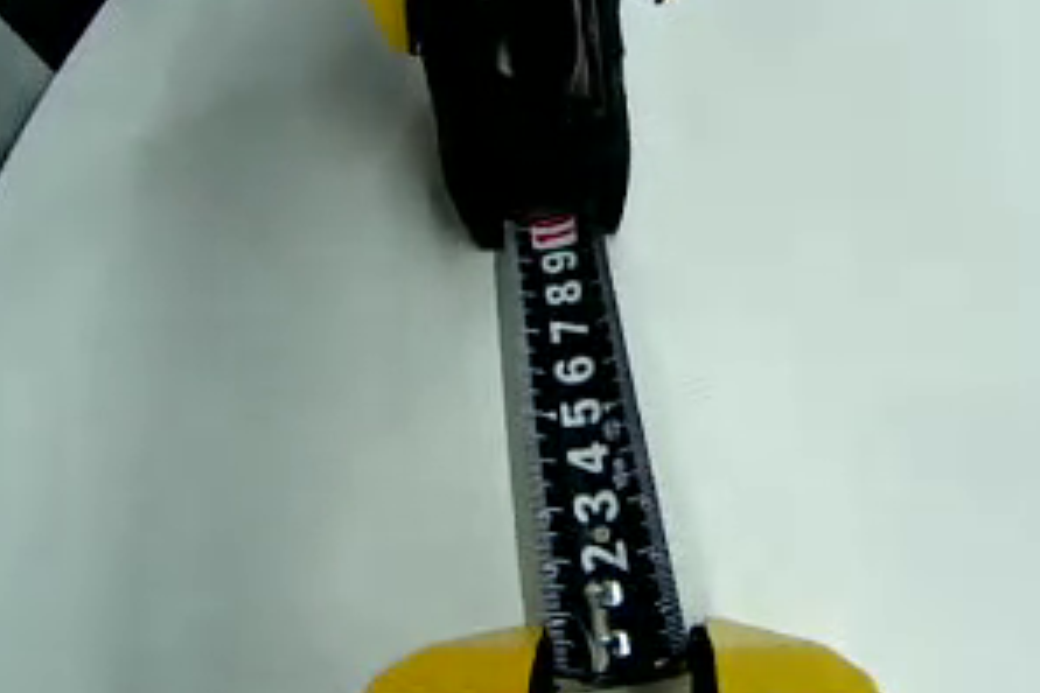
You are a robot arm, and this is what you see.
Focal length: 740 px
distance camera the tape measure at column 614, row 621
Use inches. 4.5 inches
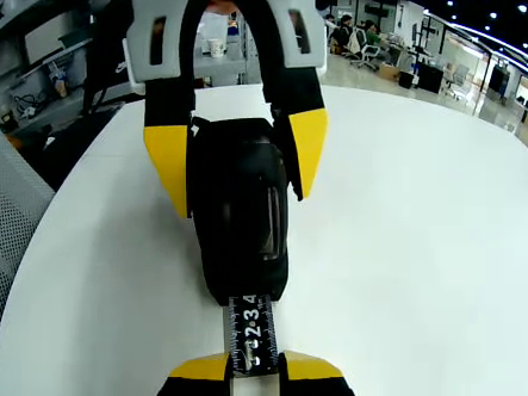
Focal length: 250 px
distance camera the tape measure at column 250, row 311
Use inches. 5.2 inches
